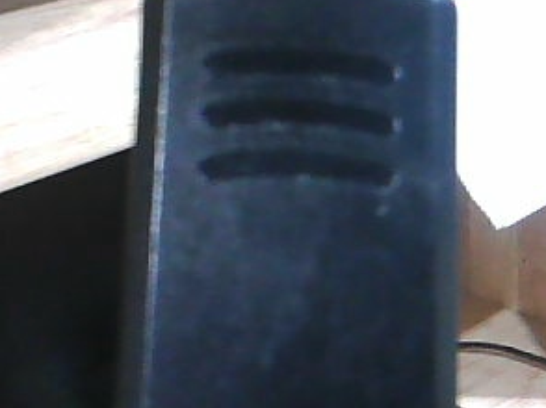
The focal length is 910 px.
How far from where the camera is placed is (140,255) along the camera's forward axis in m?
0.085

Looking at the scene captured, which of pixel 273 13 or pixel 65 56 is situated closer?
pixel 273 13

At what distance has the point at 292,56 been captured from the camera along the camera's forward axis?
0.089 meters

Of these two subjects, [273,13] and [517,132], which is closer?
[273,13]

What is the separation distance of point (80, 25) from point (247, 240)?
1.215 ft

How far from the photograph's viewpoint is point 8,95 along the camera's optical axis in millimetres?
338

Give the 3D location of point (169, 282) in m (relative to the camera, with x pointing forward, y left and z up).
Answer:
(0.084, 0.009, -0.007)

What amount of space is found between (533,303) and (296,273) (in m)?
0.707

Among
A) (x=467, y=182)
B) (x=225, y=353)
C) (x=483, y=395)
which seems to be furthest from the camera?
(x=483, y=395)

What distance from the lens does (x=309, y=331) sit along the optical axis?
85 millimetres

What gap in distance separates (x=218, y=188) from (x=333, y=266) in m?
0.013

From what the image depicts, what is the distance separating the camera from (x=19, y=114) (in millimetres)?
316

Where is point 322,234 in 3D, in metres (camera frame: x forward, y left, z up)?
(0.087, -0.005, -0.003)

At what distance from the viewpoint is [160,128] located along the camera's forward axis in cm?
8.6

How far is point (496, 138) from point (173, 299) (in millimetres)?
297

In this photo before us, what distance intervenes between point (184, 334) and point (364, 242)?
0.063 feet

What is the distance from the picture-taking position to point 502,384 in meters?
0.683

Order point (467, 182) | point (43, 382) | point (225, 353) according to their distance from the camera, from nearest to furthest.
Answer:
1. point (225, 353)
2. point (467, 182)
3. point (43, 382)

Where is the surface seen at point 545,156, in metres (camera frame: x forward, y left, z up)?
(0.366, -0.108, 0.019)

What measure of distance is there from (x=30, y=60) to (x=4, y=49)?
1.23 inches

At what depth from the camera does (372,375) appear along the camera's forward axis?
85 mm

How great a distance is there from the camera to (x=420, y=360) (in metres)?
0.086

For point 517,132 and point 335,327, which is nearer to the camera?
point 335,327
